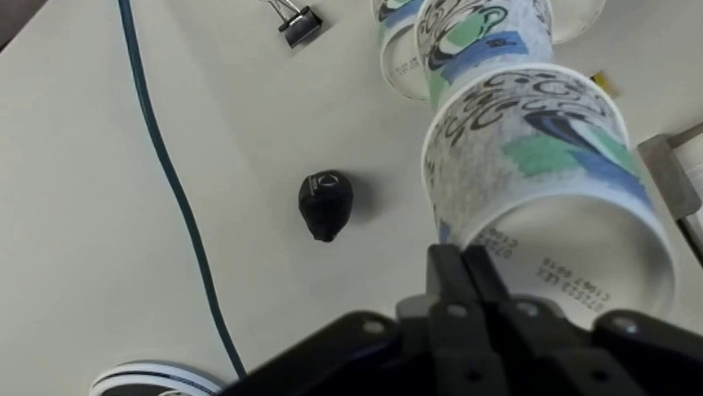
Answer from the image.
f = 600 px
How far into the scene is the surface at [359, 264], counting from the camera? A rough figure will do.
Roughly 27 inches.
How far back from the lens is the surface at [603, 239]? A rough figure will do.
About 7 inches from the camera.
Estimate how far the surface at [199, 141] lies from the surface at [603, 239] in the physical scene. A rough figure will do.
I'd say 19 inches.
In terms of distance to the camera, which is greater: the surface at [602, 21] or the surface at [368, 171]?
the surface at [368, 171]
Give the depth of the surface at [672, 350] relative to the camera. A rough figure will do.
The surface at [672, 350] sits about 4 inches away.
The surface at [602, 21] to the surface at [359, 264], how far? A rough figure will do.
Around 14 inches.
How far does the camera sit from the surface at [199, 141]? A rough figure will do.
Somewhere near 24 inches.
